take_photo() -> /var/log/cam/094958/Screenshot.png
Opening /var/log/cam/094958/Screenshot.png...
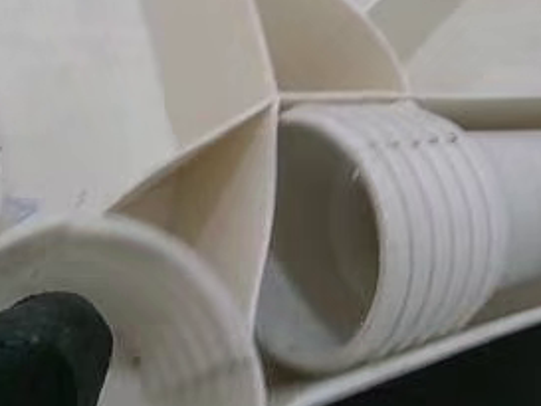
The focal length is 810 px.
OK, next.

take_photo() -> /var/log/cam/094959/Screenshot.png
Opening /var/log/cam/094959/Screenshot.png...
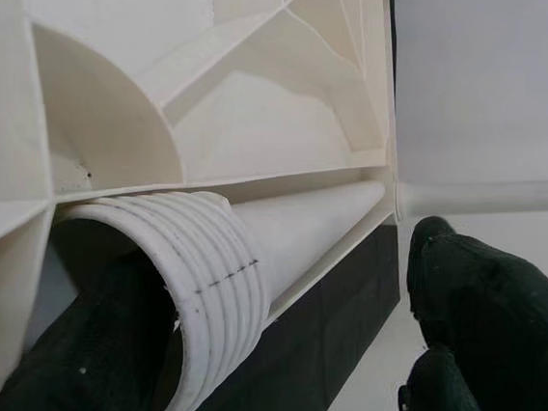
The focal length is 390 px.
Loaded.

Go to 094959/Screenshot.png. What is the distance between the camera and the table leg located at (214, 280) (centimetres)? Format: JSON {"value_cm": 7.3}
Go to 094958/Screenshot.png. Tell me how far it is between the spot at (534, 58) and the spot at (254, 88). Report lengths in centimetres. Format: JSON {"value_cm": 13.1}
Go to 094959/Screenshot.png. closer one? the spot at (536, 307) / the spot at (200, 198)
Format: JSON {"value": "spot at (536, 307)"}
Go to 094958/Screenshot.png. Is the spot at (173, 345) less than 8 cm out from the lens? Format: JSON {"value": false}
